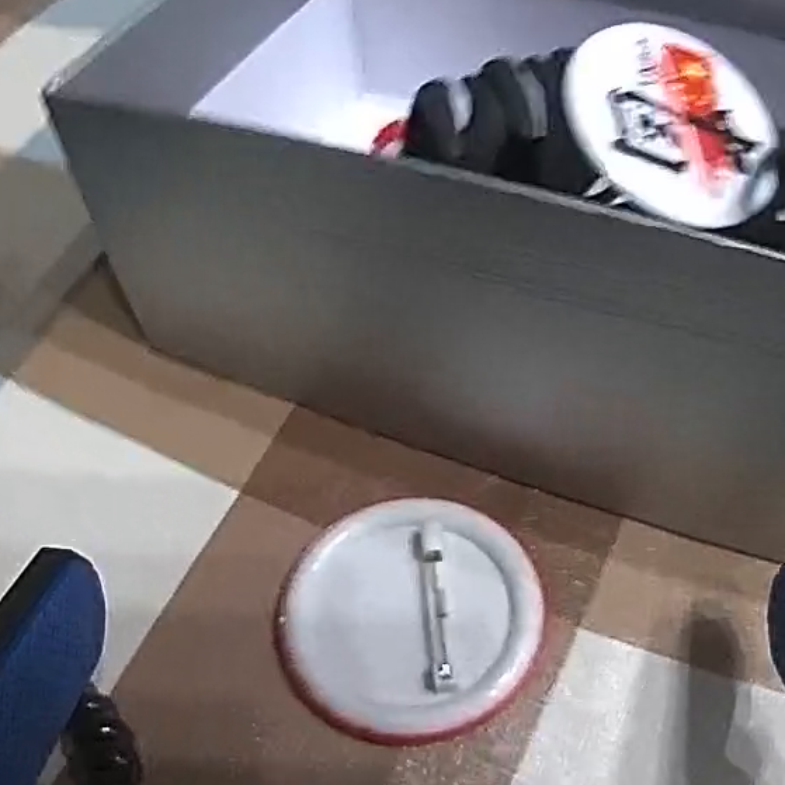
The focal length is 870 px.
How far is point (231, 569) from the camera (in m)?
0.139
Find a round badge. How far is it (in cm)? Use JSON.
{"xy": [671, 141], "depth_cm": 14.2}
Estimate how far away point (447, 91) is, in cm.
15.2
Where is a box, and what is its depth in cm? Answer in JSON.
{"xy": [559, 351], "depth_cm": 11.7}
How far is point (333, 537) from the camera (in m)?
0.138
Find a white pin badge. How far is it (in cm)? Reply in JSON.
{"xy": [414, 639], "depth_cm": 12.6}
